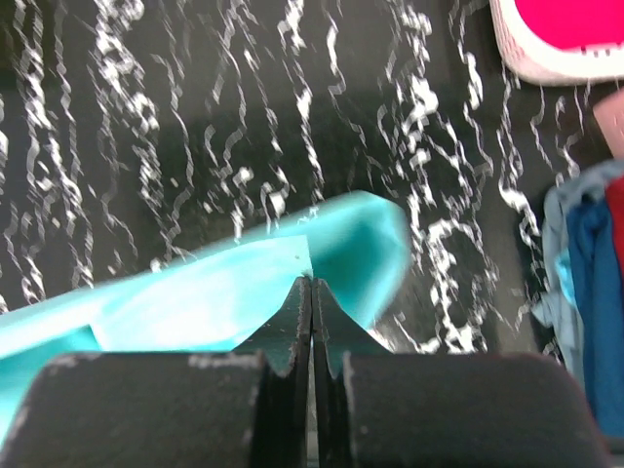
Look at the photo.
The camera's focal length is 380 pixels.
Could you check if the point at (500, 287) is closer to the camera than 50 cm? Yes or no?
yes
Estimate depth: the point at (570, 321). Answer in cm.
35.7 cm
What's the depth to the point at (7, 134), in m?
0.455 m
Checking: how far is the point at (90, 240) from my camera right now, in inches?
17.4 in
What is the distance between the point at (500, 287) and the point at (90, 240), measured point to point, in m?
0.458 m
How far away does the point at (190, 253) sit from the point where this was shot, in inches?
16.8 in
